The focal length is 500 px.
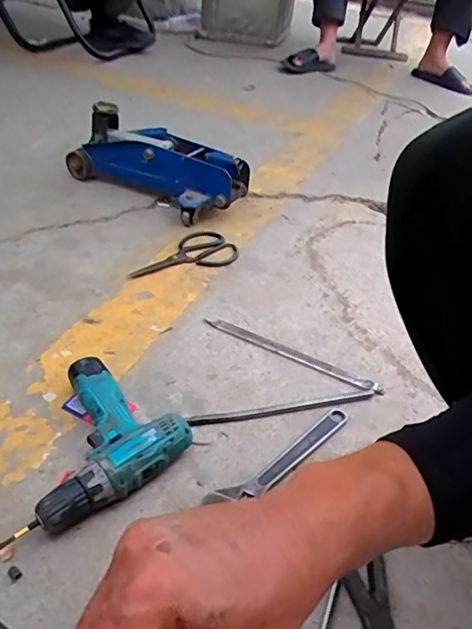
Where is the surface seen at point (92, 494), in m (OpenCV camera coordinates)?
(-0.152, 0.190, 0.533)

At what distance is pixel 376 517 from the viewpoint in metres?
0.240

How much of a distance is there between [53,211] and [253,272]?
42.6 centimetres

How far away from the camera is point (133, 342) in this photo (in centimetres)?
75.8

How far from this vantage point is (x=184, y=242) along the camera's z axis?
97.2cm

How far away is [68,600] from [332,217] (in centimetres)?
89.1

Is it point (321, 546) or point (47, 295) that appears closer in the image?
point (321, 546)

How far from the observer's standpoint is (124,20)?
2153mm

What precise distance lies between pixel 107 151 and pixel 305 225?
0.453 meters

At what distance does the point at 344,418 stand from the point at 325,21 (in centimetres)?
181.6

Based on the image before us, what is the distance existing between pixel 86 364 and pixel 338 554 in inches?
19.58

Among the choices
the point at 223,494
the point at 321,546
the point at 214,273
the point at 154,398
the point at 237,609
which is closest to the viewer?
the point at 237,609

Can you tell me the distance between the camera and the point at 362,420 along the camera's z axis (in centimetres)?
68.6

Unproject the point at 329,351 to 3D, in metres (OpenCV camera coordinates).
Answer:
(0.143, 0.057, 0.776)

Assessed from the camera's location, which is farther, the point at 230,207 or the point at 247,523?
the point at 230,207

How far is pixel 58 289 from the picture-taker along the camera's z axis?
32.59 inches

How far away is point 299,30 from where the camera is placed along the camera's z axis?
7.669ft

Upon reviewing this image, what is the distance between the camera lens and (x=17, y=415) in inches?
25.44

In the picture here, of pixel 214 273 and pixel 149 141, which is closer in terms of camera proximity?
pixel 214 273

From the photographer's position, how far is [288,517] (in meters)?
0.235

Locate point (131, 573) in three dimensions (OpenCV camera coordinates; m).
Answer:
(-0.043, 0.107, 0.208)

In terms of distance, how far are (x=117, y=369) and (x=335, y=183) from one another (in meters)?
0.802

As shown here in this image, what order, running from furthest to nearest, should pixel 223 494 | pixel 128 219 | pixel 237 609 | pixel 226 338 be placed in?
pixel 128 219 → pixel 226 338 → pixel 223 494 → pixel 237 609
